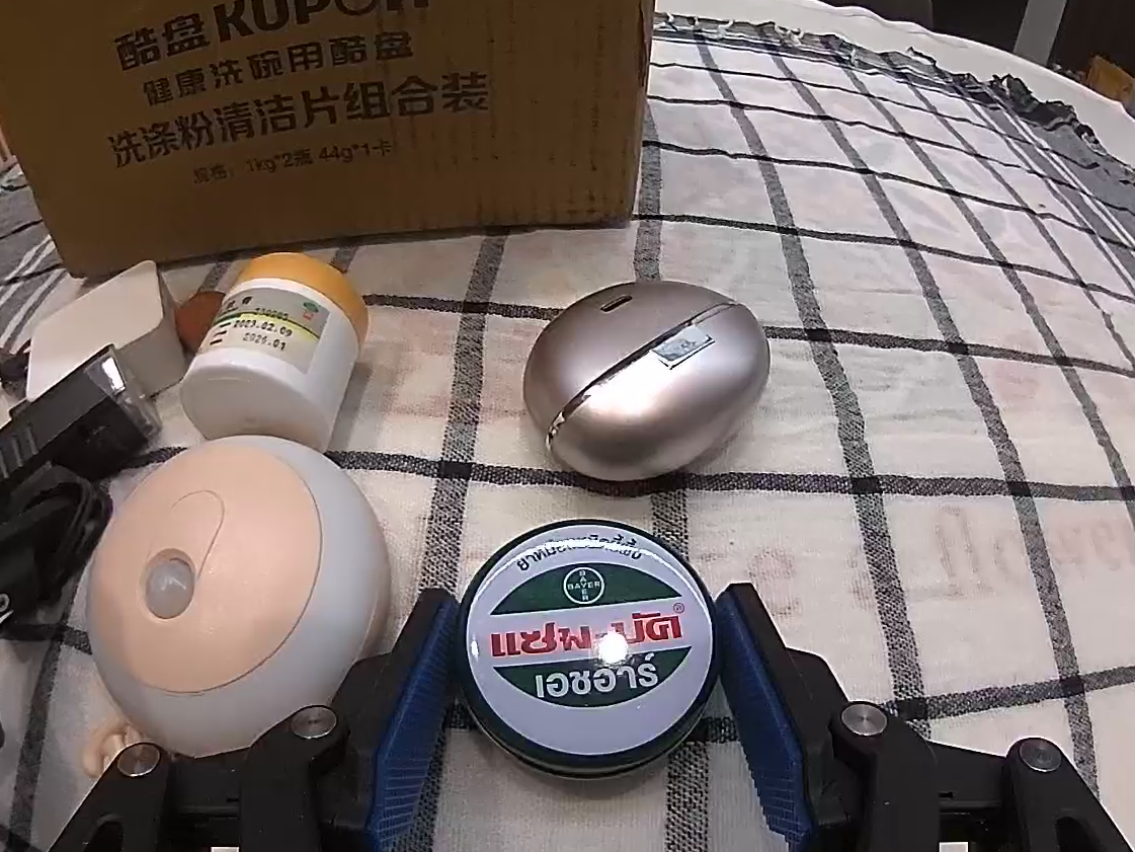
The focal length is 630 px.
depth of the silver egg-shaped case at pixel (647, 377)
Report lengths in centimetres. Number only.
12.9

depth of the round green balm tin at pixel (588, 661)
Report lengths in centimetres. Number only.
10.0

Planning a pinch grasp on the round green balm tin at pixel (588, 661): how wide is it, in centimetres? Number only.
4.6

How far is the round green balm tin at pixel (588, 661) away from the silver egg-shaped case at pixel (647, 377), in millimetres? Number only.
59

